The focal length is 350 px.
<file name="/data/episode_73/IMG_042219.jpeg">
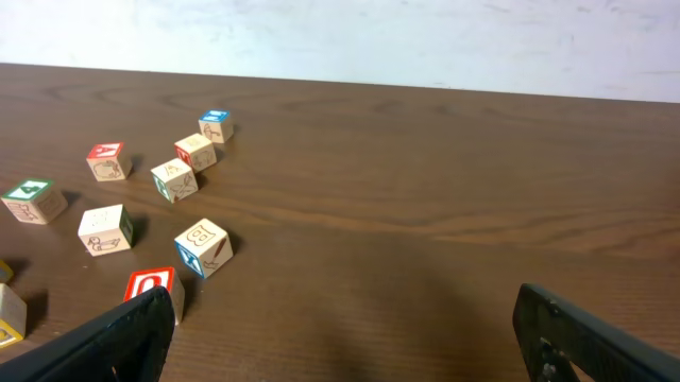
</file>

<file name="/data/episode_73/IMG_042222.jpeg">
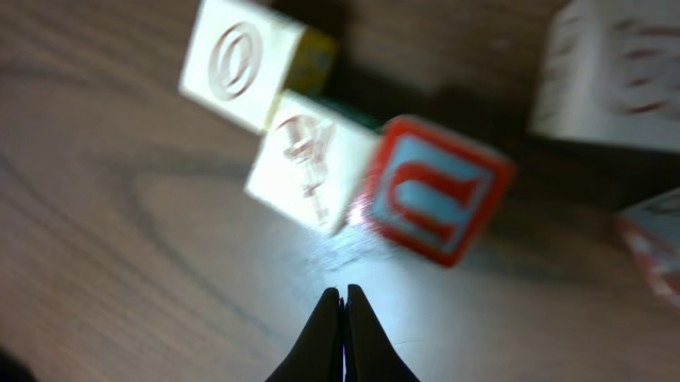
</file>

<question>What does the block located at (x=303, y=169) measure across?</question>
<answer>1in.</answer>
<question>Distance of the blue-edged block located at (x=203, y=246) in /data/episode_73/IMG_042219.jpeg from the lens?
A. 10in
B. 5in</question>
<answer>A</answer>
